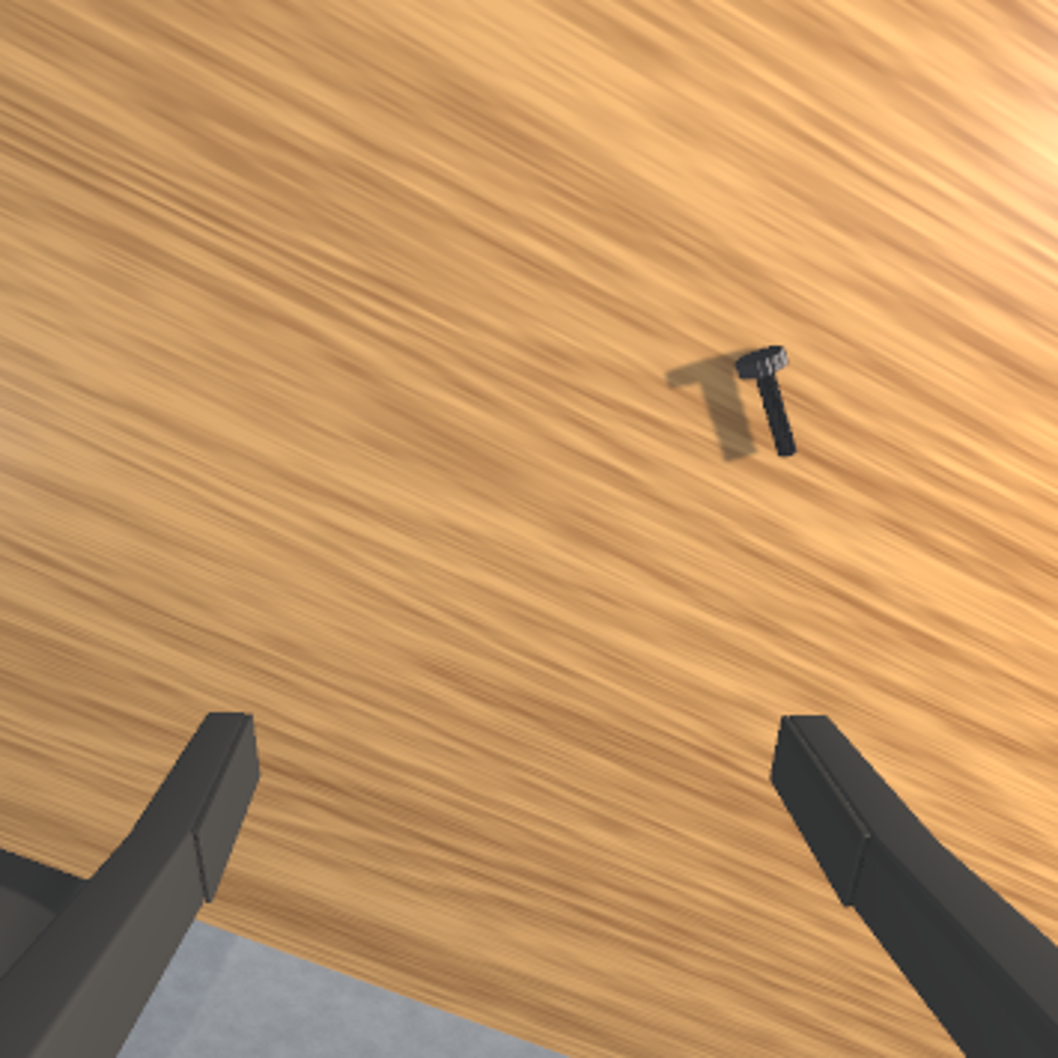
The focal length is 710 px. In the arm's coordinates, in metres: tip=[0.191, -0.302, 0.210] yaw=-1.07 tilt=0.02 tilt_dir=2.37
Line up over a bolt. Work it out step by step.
Bolt: pixel (770, 391)
Spot straight below the gripper: (497, 521)
Error right in the image ≈ 0.082 m
Error up in the image ≈ 0.048 m
Image right, in the arm's axes = (cos(yaw), sin(yaw)) = (cos(-1.07), sin(-1.07)) = (0.480, -0.877)
Image up, in the arm's axes = (-sin(yaw), cos(yaw)) = (0.877, 0.480)
Move = error right · image right + error up · image up = 0.082 · (0.480, -0.877) + 0.048 · (0.877, 0.480) = (0.081, -0.049) m
Target = tip + move = (0.191, -0.302) + (0.081, -0.049) = (0.272, -0.351) m
Length of the move = √(0.081² + (-0.049)²) = 0.095 m
Lined up already (within 0.02 m)? 0.095 ≥ 0.02, so no
